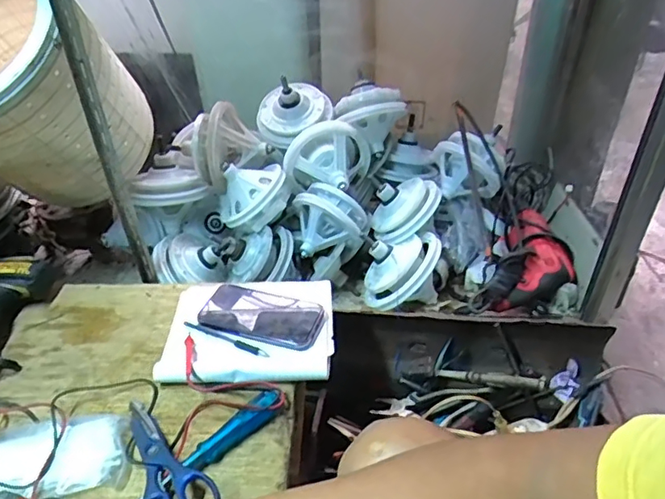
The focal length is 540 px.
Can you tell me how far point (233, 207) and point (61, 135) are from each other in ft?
0.990

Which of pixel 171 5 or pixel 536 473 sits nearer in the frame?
pixel 536 473

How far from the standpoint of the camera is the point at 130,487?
57.6cm

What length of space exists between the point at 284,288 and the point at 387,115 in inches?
16.18

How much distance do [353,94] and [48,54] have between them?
0.508m

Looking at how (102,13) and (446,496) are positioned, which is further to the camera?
(102,13)

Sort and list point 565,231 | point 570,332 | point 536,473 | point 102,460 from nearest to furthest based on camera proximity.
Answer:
1. point 536,473
2. point 102,460
3. point 570,332
4. point 565,231

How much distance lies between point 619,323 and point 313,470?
0.750 m

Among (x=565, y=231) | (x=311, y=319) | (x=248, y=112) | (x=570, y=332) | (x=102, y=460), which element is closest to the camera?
(x=102, y=460)

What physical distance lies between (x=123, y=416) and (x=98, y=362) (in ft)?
0.366

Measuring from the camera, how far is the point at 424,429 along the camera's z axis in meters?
0.443

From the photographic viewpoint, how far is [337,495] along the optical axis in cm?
37.1

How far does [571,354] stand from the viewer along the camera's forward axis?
2.954 feet

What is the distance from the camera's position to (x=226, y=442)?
23.73 inches

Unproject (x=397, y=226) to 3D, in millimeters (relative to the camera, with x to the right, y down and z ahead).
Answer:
(119, -42, 997)

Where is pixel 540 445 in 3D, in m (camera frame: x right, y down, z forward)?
(0.141, 0.132, 0.368)

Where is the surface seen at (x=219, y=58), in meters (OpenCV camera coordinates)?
(-0.274, -0.462, 1.314)

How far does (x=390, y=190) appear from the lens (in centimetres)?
99.3

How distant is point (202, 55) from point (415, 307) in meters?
0.809

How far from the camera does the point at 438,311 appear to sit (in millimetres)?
966

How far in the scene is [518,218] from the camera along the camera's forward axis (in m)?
1.023

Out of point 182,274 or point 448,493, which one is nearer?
point 448,493

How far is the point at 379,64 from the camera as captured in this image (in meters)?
1.204
